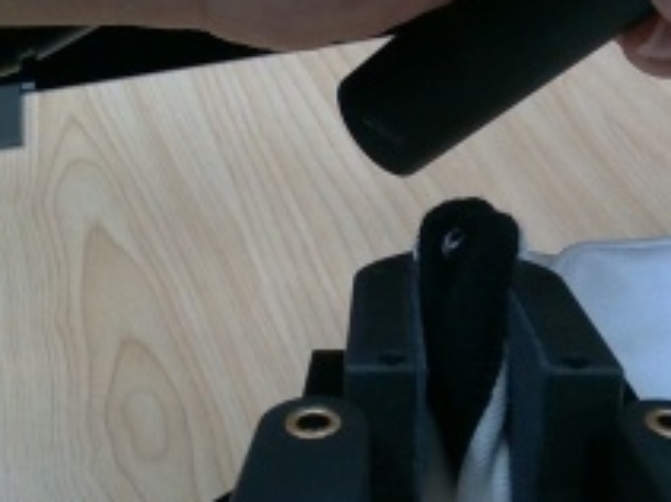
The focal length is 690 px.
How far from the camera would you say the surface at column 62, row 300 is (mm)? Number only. 242
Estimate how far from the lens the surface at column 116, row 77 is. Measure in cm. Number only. 33.9
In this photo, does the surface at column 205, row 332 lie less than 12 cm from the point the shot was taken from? nope
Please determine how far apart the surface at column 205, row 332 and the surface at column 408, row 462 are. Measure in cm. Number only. 16.6
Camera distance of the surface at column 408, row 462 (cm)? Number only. 7.5
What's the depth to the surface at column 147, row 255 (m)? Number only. 0.257
